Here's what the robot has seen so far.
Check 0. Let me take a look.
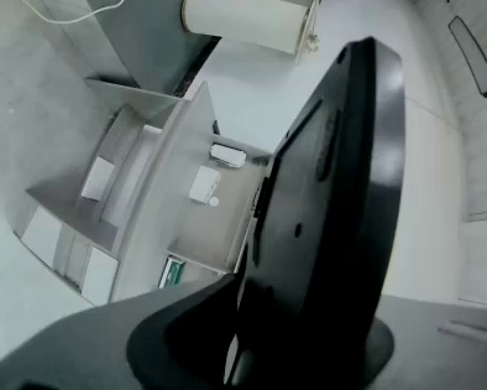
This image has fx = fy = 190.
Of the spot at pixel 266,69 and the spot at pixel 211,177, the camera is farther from the spot at pixel 266,69.
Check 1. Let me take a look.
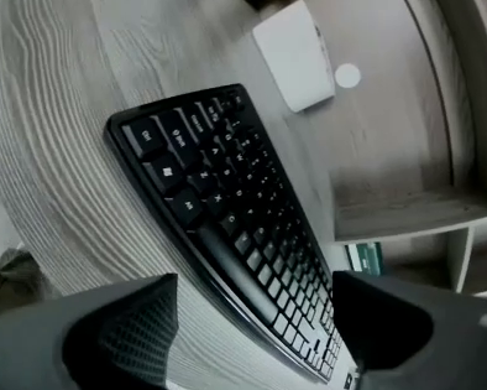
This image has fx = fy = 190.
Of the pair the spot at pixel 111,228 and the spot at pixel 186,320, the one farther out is the spot at pixel 186,320.
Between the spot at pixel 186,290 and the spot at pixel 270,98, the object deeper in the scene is the spot at pixel 270,98.
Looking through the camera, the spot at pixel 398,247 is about 409 mm away.
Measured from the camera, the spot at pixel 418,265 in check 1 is 393 mm away.
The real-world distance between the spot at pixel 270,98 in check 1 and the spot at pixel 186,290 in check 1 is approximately 263 mm.
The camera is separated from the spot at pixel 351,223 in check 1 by 375 mm.
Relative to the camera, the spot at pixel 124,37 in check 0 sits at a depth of 577 mm.
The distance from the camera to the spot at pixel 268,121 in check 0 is 1085 mm.
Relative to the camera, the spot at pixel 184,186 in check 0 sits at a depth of 821 mm.
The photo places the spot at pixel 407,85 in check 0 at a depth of 1178 mm.
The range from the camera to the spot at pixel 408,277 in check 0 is 901 mm.
